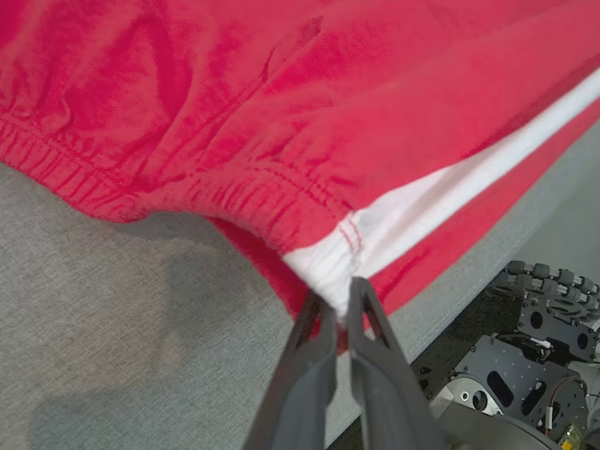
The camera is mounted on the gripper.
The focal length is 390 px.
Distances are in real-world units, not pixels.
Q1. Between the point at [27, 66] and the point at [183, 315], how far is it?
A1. roughly 0.128 m

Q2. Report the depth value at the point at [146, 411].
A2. roughly 0.196 m

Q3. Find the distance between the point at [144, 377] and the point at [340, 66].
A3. roughly 0.171 m

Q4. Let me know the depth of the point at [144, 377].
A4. roughly 0.196 m

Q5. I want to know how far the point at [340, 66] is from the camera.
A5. roughly 0.178 m

